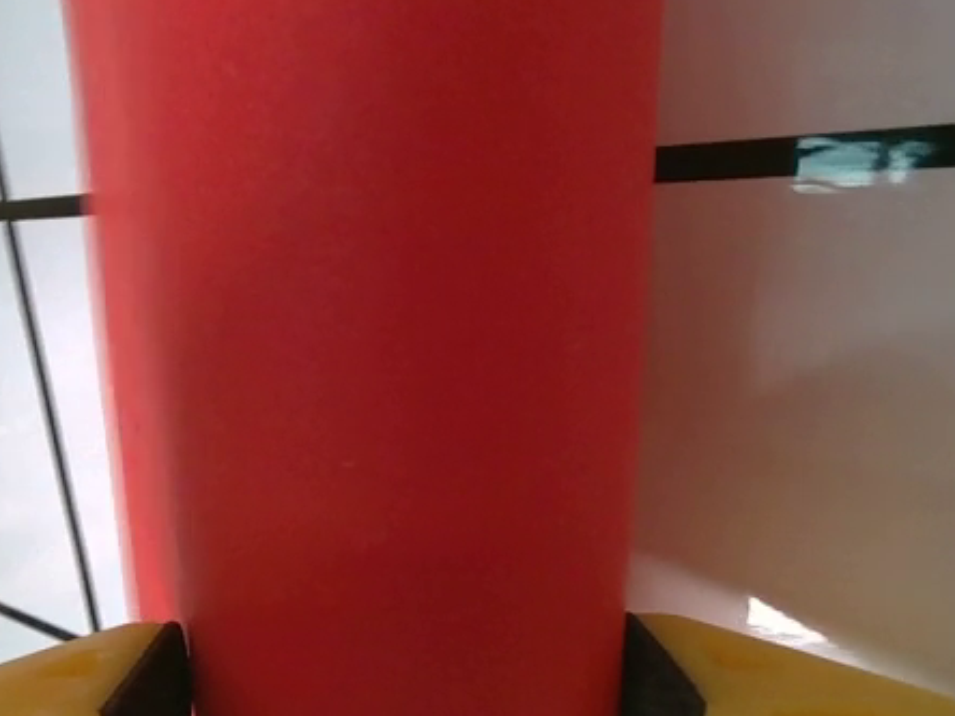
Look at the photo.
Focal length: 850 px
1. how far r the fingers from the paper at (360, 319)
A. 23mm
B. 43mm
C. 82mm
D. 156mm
B. 43mm
